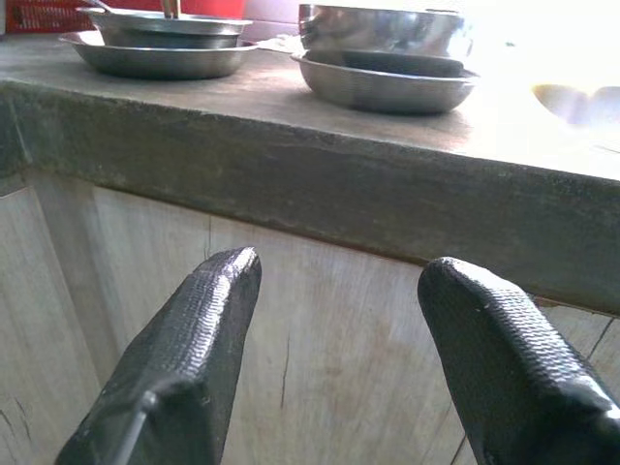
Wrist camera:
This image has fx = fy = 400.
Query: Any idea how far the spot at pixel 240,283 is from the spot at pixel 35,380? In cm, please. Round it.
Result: 47 cm
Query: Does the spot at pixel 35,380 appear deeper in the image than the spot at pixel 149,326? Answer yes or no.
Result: Yes
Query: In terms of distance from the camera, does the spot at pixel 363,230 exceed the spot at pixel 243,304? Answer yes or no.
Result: Yes
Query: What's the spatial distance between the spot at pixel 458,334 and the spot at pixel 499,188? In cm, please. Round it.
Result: 18 cm
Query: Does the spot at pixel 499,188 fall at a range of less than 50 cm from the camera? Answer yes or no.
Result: Yes
